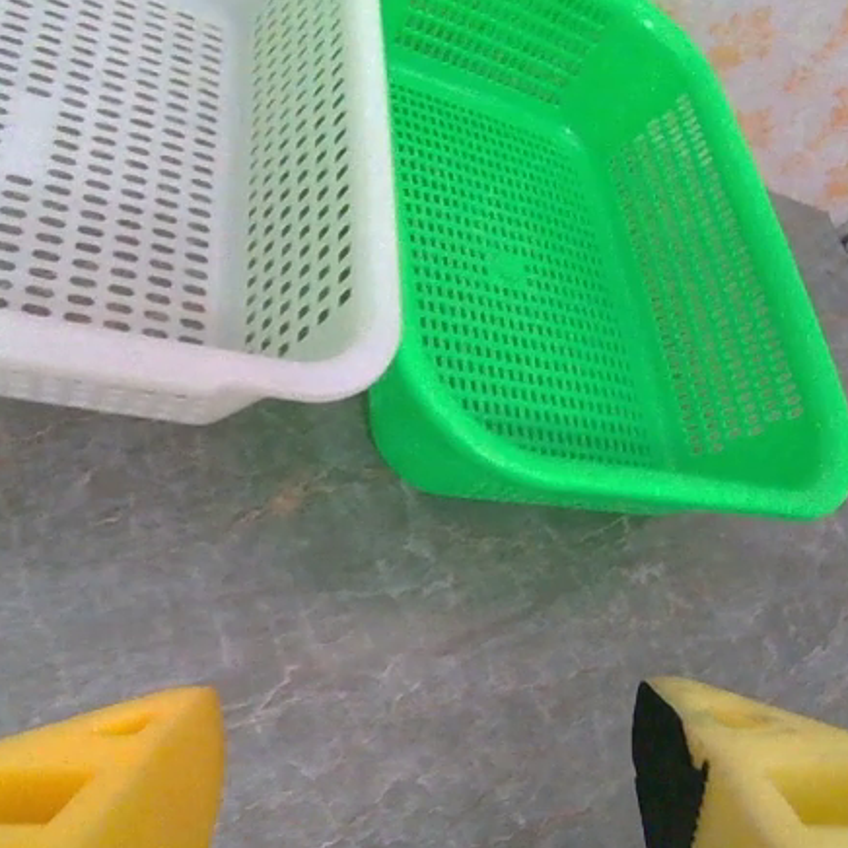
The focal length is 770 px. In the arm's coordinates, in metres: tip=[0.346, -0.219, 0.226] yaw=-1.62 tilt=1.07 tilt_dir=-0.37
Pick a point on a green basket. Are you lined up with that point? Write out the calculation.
Green basket: at (613, 349)
Where the gripper would land if lowered vertically: (117, 822)
Gap right in the picture ≈ 0.243 m
Gap up in the picture ≈ 0.271 m
Picture right, in the arm's axes = (cos(yaw), sin(yaw)) = (cos(-1.62), sin(-1.62)) = (-0.049, -0.999)
Picture up, in the arm's axes = (-sin(yaw), cos(yaw)) = (0.999, -0.049)
Move = gap right * picture right + gap up * picture up = 0.243 * (-0.049, -0.999) + 0.271 * (0.999, -0.049) = (0.259, -0.256) m
New position = tip + move = (0.346, -0.219) + (0.259, -0.256) = (0.605, -0.475) m
Distance to move = sqrt(0.259^2 + (-0.256)^2) = 0.364 m
Lined up (within 0.02 m)? 0.364 >= 0.02, so no
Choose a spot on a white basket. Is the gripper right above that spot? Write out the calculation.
White basket: at (100, 191)
Where the gripper would land if lowered vertically: (117, 822)
Gap right in the picture ≈ -0.059 m
Gap up in the picture ≈ 0.259 m
Picture right, in the arm's axes = (cos(yaw), sin(yaw)) = (cos(-1.62), sin(-1.62)) = (-0.049, -0.999)
Picture up, in the arm's axes = (-sin(yaw), cos(yaw)) = (0.999, -0.049)
Move = gap right * picture right + gap up * picture up = -0.059 * (-0.049, -0.999) + 0.259 * (0.999, -0.049) = (0.262, 0.046) m
New position = tip + move = (0.346, -0.219) + (0.262, 0.046) = (0.608, -0.173) m
Distance to move = sqrt(0.262^2 + 0.046^2) = 0.266 m
Lined up (within 0.02 m)? 0.266 >= 0.02, so no
